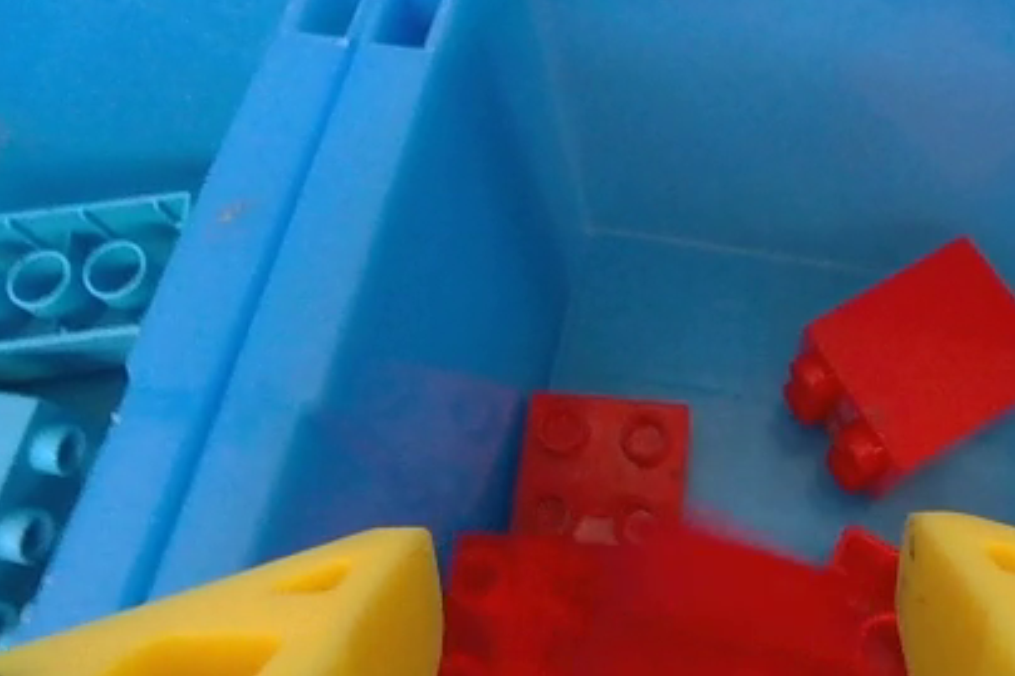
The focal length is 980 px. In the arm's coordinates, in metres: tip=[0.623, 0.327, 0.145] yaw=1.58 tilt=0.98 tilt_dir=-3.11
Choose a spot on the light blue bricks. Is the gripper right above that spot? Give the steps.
Light blue bricks: at (26, 275)
Where the gripper would land: (668, 568)
Offset right in the image ≈ -0.138 m
Offset up in the image ≈ 0.076 m
Image right, in the arm's axes = (cos(yaw), sin(yaw)) = (cos(1.58), sin(1.58)) = (-0.009, 1.000)
Image up, in the arm's axes = (-sin(yaw), cos(yaw)) = (-1.000, -0.009)
Move = offset right × image right + offset up × image up = -0.138 × (-0.009, 1.000) + 0.076 × (-1.000, -0.009) = (-0.075, -0.139) m
Goal = tip + move = (0.623, 0.327) + (-0.075, -0.139) = (0.548, 0.188) m
Distance to move = √((-0.075)² + (-0.139)²) = 0.158 m
Lined up (within 0.02 m)? 0.158 ≥ 0.02, so no
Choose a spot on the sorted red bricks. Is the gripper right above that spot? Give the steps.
Sorted red bricks: at (925, 353)
Where the gripper would land: (668, 568)
Offset right in the image ≈ 0.046 m
Offset up in the image ≈ 0.051 m
Image right, in the arm's axes = (cos(yaw), sin(yaw)) = (cos(1.58), sin(1.58)) = (-0.009, 1.000)
Image up, in the arm's axes = (-sin(yaw), cos(yaw)) = (-1.000, -0.009)
Move = offset right × image right + offset up × image up = 0.046 × (-0.009, 1.000) + 0.051 × (-1.000, -0.009) = (-0.051, 0.046) m
Goal = tip + move = (0.623, 0.327) + (-0.051, 0.046) = (0.572, 0.373) m
Distance to move = √((-0.051)² + 0.046²) = 0.069 m
Lined up (within 0.02 m)? 0.069 ≥ 0.02, so no
